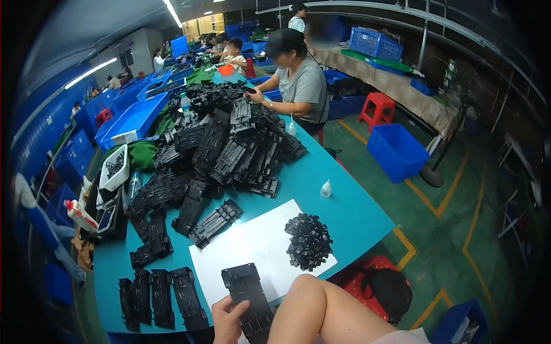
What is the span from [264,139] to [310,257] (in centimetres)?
39.8

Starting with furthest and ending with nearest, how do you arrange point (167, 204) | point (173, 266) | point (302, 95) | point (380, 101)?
point (380, 101), point (302, 95), point (167, 204), point (173, 266)

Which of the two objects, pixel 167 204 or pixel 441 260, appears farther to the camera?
pixel 441 260

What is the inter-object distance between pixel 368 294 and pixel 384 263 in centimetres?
17.1

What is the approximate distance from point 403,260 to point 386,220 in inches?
37.96

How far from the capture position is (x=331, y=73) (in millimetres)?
2870

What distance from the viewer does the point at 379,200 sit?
1394 mm

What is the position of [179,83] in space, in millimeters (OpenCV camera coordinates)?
(-984, -814, 1330)

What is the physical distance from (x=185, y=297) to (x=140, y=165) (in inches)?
24.51

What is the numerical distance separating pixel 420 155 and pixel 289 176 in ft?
5.485

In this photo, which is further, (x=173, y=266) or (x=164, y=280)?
(x=173, y=266)

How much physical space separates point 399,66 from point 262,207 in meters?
2.433

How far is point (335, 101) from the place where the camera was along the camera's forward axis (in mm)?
2061

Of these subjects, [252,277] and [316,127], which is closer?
[252,277]

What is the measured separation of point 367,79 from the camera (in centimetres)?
211.9

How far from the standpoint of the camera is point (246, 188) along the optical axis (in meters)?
0.601

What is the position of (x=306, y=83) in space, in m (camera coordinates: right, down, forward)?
(0.123, -0.458, 0.873)

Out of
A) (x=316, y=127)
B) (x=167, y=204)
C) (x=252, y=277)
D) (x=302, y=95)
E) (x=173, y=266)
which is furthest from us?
(x=316, y=127)

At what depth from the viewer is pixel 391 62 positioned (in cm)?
172.0

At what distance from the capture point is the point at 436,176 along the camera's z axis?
58.66 inches

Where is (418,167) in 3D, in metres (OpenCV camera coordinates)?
(1.443, -0.012, 1.496)

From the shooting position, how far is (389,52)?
202.4 cm

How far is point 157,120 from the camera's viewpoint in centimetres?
94.2
